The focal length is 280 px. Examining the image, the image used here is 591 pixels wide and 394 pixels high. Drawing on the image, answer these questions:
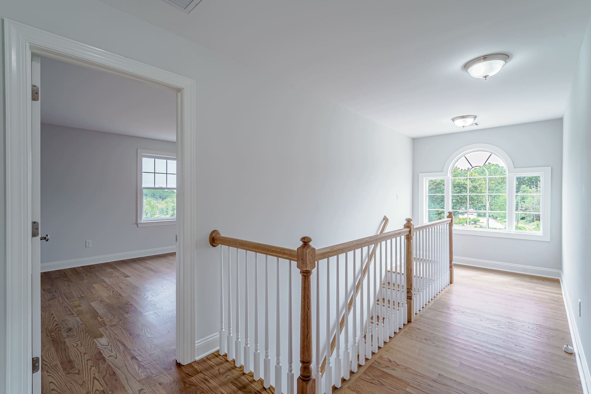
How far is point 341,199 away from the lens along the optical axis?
3781 mm

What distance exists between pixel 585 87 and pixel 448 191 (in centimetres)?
355

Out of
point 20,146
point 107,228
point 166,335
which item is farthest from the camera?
point 107,228

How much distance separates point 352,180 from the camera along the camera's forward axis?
13.1 feet

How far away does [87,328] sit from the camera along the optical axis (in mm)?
2633

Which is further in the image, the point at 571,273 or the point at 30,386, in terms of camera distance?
the point at 571,273

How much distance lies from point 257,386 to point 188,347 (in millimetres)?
592

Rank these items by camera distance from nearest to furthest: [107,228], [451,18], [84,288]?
[451,18] → [84,288] → [107,228]

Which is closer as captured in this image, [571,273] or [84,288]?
[571,273]

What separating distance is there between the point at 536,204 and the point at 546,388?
366 centimetres

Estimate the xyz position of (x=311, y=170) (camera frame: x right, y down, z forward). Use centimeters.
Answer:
(19, -31, 325)

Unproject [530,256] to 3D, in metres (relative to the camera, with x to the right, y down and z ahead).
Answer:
(3.80, 0.97, 4.50)

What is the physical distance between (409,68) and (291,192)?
1621 mm

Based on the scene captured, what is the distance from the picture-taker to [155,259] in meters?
5.50

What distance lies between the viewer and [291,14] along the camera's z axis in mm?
1812

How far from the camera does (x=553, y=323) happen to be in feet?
9.17

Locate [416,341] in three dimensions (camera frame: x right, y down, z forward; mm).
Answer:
(1052, 1256, 2426)

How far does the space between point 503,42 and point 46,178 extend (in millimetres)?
6181

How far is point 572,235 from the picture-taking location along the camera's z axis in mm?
2828

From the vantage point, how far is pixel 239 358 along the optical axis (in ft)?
6.53

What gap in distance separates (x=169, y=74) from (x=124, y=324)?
238 centimetres

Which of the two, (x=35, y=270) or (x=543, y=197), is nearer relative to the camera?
(x=35, y=270)

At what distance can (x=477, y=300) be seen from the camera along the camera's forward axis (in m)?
3.38
